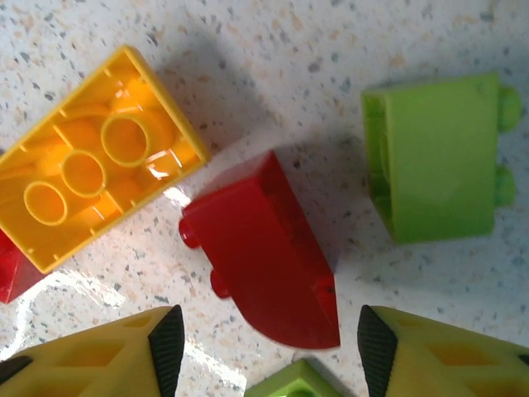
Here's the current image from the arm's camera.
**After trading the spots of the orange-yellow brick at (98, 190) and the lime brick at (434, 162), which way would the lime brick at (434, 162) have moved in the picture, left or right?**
Left

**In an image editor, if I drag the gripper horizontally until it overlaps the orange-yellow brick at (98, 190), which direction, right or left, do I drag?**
Left

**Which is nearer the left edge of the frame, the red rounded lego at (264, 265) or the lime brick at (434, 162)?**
The red rounded lego

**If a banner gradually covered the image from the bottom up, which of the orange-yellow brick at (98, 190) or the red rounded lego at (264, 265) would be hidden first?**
The red rounded lego

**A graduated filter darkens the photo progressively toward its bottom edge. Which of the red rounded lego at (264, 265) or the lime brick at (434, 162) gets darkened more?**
The red rounded lego

